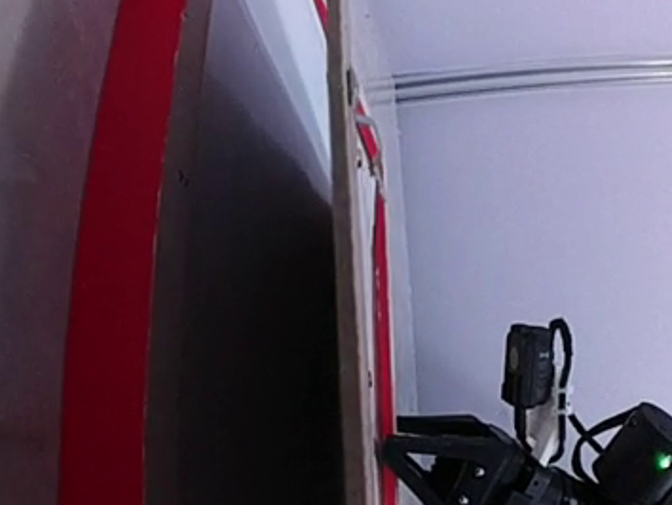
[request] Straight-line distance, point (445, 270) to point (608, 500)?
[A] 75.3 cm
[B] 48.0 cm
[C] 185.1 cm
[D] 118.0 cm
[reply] B
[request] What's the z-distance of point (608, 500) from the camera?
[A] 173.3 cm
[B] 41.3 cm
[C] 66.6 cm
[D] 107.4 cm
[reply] B
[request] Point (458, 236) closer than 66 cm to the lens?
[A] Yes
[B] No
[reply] B
